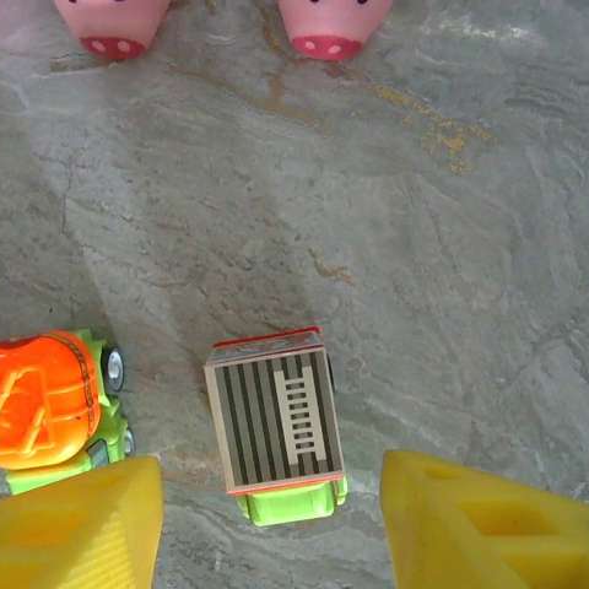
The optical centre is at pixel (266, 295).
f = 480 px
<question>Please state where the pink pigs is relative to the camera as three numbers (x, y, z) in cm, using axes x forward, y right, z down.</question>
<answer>(11.7, -3.8, -6.7)</answer>
